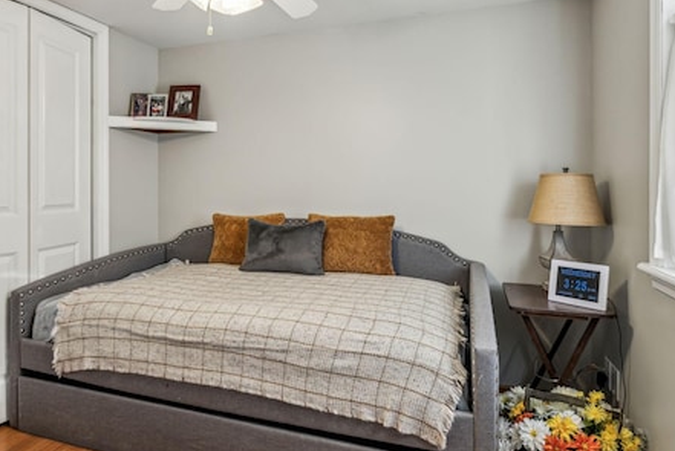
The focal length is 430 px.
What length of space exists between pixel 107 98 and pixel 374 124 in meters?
1.76

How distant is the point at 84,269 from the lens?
2.38m

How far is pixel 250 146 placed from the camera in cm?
303

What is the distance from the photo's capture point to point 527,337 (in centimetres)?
264

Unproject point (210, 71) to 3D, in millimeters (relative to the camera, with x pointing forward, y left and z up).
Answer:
(3060, 949, 1152)

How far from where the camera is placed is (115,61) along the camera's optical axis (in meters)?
2.75

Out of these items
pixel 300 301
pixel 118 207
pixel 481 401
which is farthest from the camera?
pixel 118 207

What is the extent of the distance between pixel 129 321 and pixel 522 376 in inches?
85.2

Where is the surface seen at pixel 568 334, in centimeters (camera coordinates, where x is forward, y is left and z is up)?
(255, -126, -58)

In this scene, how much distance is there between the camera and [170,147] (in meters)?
3.19

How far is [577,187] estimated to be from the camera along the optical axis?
7.10 feet

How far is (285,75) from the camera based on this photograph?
2.92 meters

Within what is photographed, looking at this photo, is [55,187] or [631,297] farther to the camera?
[55,187]

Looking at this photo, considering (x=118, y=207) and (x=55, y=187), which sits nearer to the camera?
(x=55, y=187)

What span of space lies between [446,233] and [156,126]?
1.99m

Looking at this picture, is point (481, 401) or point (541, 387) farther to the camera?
point (541, 387)

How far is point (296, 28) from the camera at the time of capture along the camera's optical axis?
110 inches

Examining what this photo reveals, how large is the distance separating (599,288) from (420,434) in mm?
1103

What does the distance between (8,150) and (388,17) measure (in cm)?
228

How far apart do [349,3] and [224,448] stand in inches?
91.1

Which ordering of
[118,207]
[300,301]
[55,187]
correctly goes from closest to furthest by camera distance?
[300,301]
[55,187]
[118,207]

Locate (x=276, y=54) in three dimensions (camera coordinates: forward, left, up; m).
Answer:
(2.92, 0.44, 1.21)

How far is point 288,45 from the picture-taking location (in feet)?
9.49
